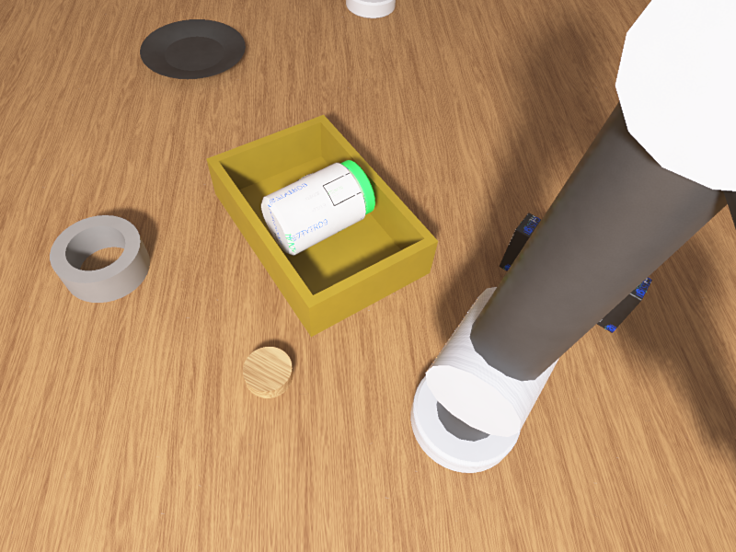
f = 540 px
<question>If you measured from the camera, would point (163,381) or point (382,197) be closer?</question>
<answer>Point (163,381)</answer>
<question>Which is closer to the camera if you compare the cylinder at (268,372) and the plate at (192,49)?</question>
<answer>The cylinder</answer>
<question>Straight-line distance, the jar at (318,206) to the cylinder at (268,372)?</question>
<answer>8.7 inches</answer>
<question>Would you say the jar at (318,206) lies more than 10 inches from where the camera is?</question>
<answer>Yes</answer>
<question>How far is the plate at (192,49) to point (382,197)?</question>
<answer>22.3 inches</answer>
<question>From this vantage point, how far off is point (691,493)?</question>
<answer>24.6 inches</answer>
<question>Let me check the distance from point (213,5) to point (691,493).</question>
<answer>47.8 inches</answer>
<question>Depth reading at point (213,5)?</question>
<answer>45.4 inches</answer>
